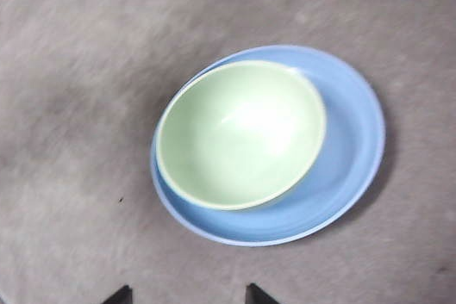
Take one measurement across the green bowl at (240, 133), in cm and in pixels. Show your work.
Real size ≈ 13.7 cm
Edge pixels: (162, 174), (319, 96)
Apparent size = √((319 - 162)² + (174 - 96)²) = 175 px
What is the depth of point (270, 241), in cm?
30.3
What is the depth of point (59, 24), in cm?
53.3
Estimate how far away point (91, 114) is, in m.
0.450
